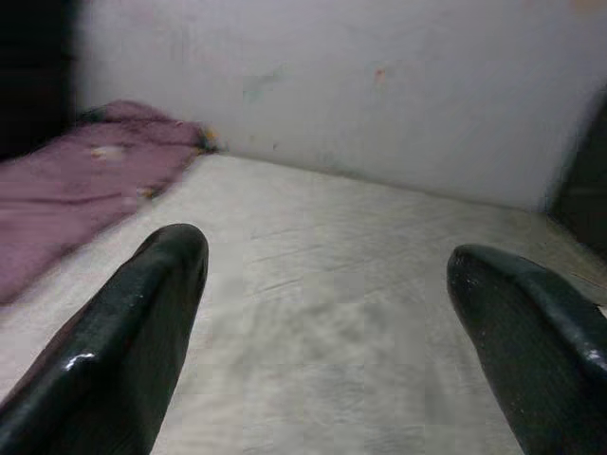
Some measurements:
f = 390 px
[INFO] extra depth of the surface at (x=333, y=381) over the surface at (x=126, y=309) (centimetres): 52.9
[INFO] the surface at (x=149, y=185) distance to camera (centimetres): 103.6
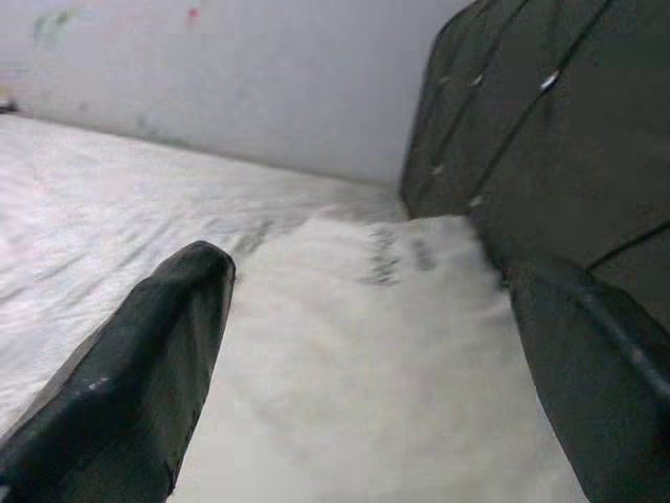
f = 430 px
[INFO] extra depth of the surface at (x=491, y=53) over the surface at (x=427, y=488) (centimetres): 47.7
[INFO] the surface at (x=49, y=256) distance to camera (centimetres): 62.2
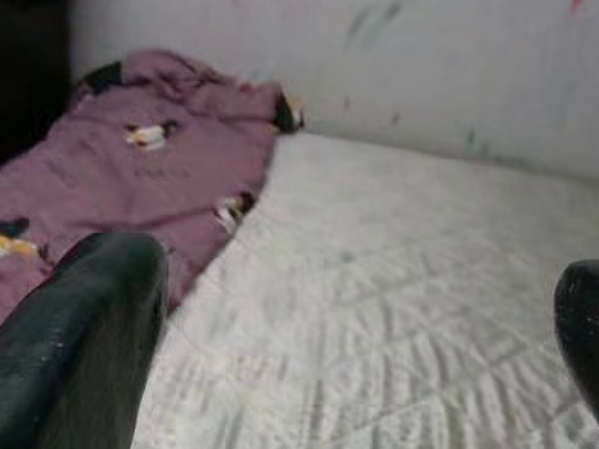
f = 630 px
[INFO] extra depth of the surface at (x=307, y=161) over the surface at (x=374, y=428) (centimetres): 64.7
[INFO] the surface at (x=104, y=180) distance to camera (centimetres): 102.7
